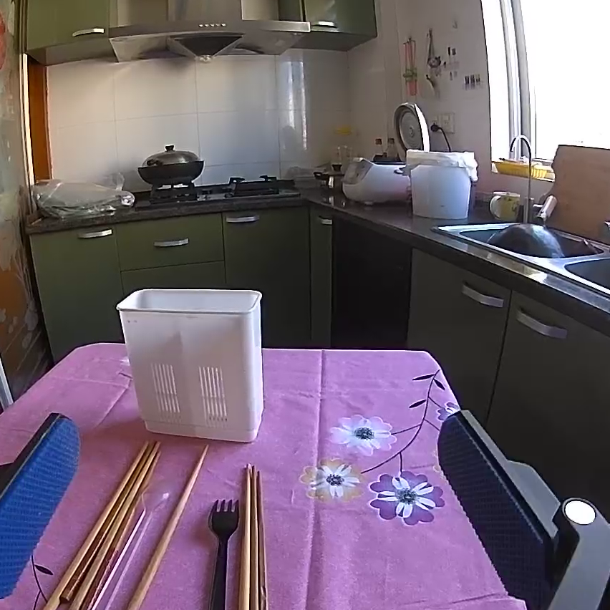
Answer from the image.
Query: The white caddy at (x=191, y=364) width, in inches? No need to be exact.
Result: around 6 in
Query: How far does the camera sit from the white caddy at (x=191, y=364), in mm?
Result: around 440 mm
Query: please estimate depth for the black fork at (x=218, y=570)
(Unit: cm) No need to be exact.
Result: around 30 cm
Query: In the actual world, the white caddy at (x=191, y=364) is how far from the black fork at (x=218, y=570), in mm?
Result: around 207 mm
